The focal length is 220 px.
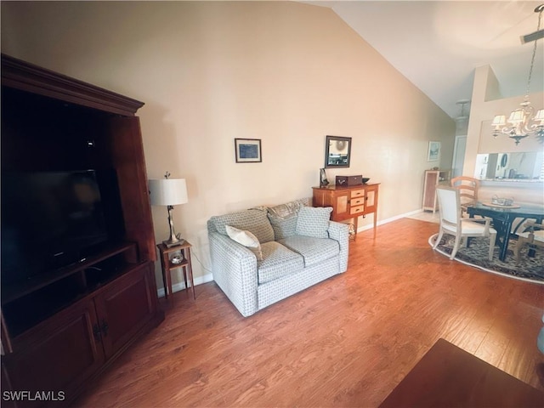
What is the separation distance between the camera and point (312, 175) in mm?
3439

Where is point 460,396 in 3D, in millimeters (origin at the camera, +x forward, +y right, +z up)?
(945, 821, -840)

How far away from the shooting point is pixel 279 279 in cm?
208

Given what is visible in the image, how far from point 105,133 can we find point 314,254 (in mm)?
2149

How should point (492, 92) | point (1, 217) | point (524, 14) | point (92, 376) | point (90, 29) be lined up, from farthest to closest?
point (492, 92) > point (524, 14) > point (90, 29) > point (92, 376) > point (1, 217)

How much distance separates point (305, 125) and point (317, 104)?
1.29 feet

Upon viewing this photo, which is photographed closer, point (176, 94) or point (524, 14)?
point (176, 94)

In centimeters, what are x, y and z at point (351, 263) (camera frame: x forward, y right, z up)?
(297, 109, -81)

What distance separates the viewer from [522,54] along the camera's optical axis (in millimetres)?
3494

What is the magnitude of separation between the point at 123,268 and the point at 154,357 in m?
0.69

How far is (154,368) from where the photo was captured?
4.89 ft

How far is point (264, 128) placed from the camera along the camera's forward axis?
2791mm

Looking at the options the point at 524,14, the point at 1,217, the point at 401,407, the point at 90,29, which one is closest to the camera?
the point at 401,407

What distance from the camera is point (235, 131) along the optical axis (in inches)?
101

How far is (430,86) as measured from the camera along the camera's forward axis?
15.2 ft

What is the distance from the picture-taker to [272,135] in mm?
2869

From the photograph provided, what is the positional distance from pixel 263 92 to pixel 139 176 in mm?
1824

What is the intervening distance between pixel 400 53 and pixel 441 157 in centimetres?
346

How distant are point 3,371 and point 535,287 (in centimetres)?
420

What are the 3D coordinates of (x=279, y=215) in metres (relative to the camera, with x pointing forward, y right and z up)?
(2.71, 0.09, -0.14)

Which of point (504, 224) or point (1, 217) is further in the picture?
point (504, 224)

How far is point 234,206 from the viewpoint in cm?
271

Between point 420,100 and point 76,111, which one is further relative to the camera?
point 420,100
